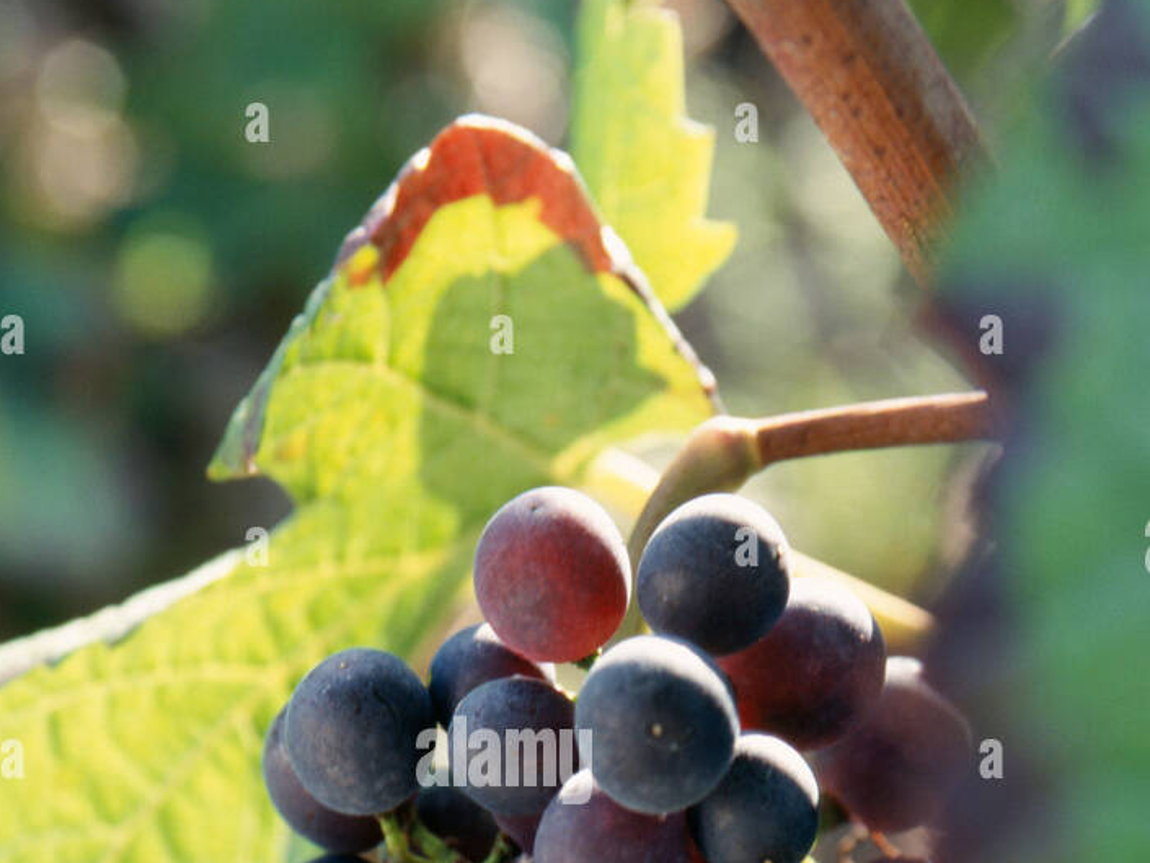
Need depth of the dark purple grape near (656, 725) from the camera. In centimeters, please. 23.1cm.
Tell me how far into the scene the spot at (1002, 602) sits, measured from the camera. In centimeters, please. 18.2cm.
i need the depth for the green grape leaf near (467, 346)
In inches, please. 12.0in.
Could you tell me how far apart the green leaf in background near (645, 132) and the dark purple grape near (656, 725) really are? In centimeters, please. 12.6cm.
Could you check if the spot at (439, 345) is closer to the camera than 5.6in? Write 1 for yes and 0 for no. 0
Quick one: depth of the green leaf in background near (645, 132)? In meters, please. 0.333m.
